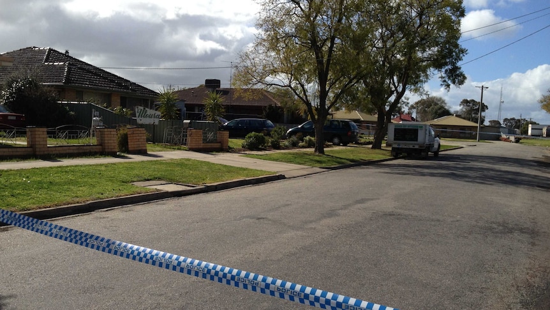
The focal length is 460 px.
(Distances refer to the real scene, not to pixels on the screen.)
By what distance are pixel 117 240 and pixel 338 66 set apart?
17.5 m

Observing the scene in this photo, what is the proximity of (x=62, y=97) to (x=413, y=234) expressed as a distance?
24706 mm

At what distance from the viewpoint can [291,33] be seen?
2173 centimetres

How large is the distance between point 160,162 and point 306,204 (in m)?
6.48

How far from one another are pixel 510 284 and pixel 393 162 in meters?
18.7

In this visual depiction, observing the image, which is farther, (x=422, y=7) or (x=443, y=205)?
(x=422, y=7)

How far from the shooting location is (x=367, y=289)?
4.99 m

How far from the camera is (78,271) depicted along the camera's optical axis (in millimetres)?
5242

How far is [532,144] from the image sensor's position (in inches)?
2382

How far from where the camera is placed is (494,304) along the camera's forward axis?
4805mm

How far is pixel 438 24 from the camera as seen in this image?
28344 mm

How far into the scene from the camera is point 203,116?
134 ft

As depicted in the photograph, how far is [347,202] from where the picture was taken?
1023 cm

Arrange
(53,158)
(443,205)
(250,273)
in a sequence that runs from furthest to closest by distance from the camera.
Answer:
(53,158)
(443,205)
(250,273)

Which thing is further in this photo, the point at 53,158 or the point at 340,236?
the point at 53,158

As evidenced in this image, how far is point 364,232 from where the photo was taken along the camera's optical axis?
7.51 meters

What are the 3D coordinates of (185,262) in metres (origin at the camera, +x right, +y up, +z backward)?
(-0.77, -0.92, -3.99)

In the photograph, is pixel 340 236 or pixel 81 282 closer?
pixel 81 282

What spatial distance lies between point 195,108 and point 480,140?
45.5 meters

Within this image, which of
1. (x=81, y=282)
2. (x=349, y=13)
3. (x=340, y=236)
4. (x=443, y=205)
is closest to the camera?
(x=81, y=282)

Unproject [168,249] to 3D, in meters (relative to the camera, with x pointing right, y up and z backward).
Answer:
(-1.40, -1.25, -6.14)

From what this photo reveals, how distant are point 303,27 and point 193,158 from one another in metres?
8.46

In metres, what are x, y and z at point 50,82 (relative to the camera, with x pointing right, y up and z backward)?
(-13.01, 4.21, -26.89)
